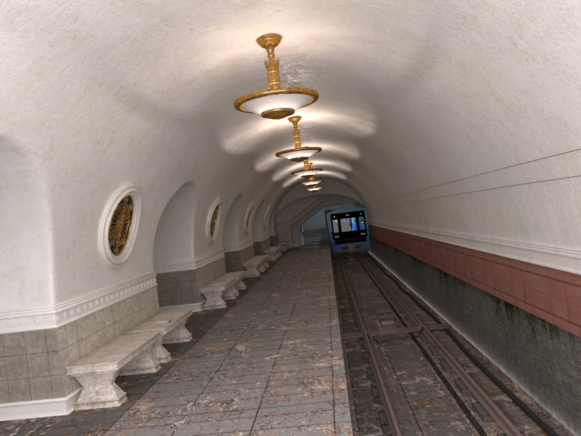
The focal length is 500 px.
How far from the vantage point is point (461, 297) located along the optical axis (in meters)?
10.3

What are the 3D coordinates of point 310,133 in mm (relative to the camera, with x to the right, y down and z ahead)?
(509, -2192, 13089)

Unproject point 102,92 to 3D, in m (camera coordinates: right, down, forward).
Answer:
(-1.92, -1.28, 5.14)

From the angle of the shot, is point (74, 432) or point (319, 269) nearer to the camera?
point (74, 432)

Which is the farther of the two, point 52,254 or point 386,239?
point 386,239

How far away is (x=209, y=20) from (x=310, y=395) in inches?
157

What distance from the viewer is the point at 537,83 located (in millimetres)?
4385

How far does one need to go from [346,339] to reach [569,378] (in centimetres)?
611

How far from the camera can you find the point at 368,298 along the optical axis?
56.2ft

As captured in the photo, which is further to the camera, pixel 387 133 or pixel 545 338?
pixel 387 133

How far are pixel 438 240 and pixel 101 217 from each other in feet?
24.2

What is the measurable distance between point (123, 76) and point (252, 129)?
549cm

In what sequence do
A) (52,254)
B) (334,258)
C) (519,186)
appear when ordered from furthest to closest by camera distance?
(334,258)
(519,186)
(52,254)

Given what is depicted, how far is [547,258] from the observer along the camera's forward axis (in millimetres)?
5718

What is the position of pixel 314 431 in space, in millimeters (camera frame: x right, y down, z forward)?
(211, 1865, 4393)

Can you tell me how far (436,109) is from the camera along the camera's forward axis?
6.96m

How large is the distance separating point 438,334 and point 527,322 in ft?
14.0

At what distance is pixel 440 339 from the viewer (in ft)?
34.7

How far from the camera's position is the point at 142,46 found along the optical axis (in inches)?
195

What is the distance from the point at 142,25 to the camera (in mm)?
4588

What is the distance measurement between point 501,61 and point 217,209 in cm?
985

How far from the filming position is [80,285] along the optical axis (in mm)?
6262

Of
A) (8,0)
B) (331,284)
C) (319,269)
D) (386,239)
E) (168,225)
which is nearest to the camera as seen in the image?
(8,0)
